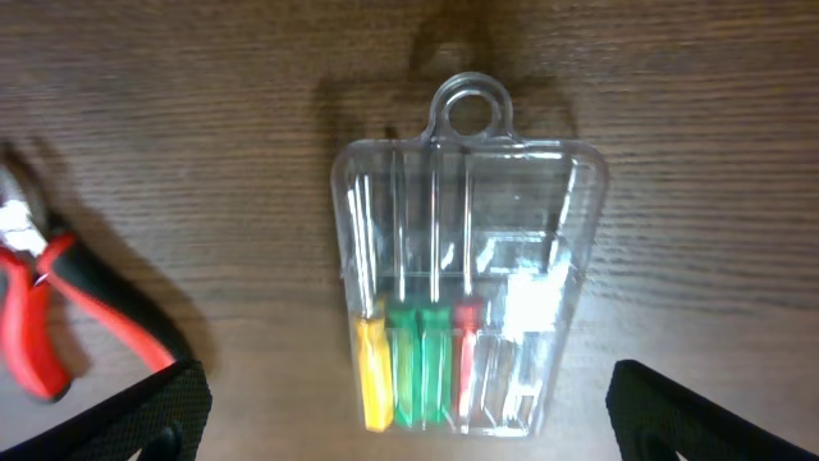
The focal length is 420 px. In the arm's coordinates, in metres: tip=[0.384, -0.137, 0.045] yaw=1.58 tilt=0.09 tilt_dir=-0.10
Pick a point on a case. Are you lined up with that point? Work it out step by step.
Case: pixel (467, 210)
Spot straight below the gripper: (407, 254)
Error right in the picture ≈ 0.018 m
Error up in the picture ≈ 0.017 m
Picture right, in the arm's axes = (cos(yaw), sin(yaw)) = (cos(1.58), sin(1.58)) = (-0.009, 1.000)
Picture up, in the arm's axes = (-sin(yaw), cos(yaw)) = (-1.000, -0.009)
Move = error right · picture right + error up · picture up = 0.018 · (-0.009, 1.000) + 0.017 · (-1.000, -0.009) = (-0.017, 0.018) m
Goal = tip + move = (0.384, -0.137) + (-0.017, 0.018) = (0.367, -0.119) m
Length of the move = √((-0.017)² + 0.018²) = 0.025 m
Lined up (within 0.02 m)? 0.025 ≥ 0.02, so no
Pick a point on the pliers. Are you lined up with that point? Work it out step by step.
Pliers: pixel (74, 270)
Spot straight below the gripper: (407, 254)
Error right in the picture ≈ -0.113 m
Error up in the picture ≈ -0.004 m
Picture right, in the arm's axes = (cos(yaw), sin(yaw)) = (cos(1.58), sin(1.58)) = (-0.009, 1.000)
Picture up, in the arm's axes = (-sin(yaw), cos(yaw)) = (-1.000, -0.009)
Move = error right · picture right + error up · picture up = -0.113 · (-0.009, 1.000) + (-0.004) · (-1.000, -0.009) = (0.005, -0.113) m
Goal = tip + move = (0.384, -0.137) + (0.005, -0.113) = (0.389, -0.250) m
Length of the move = √(0.005² + (-0.113)²) = 0.113 m
Lined up (within 0.02 m)? 0.113 ≥ 0.02, so no
